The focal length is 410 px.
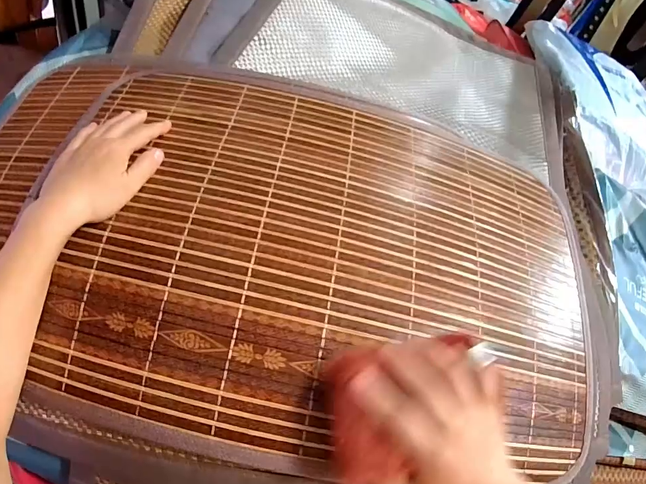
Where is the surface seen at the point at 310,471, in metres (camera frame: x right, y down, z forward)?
(-0.006, 0.173, 0.276)

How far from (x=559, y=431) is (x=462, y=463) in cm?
16.1

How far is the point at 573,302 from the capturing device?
401mm

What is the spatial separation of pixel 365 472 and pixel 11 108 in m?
0.532

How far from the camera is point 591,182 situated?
0.555 meters

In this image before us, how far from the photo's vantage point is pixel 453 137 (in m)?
0.510

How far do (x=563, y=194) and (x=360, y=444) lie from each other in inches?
17.92

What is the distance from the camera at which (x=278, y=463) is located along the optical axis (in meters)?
0.273

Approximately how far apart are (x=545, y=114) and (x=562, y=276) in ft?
1.073

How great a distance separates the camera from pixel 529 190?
0.483 meters

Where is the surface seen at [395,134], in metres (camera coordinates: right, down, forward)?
(0.086, -0.127, 0.462)

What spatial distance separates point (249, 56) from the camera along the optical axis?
0.498 metres

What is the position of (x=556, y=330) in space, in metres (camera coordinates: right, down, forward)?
(0.250, 0.082, 0.374)

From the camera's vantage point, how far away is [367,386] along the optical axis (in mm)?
263

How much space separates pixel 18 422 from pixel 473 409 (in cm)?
39.8

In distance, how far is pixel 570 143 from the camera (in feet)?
1.899

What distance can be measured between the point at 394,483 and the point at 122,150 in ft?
1.135

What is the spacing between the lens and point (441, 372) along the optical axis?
270 millimetres
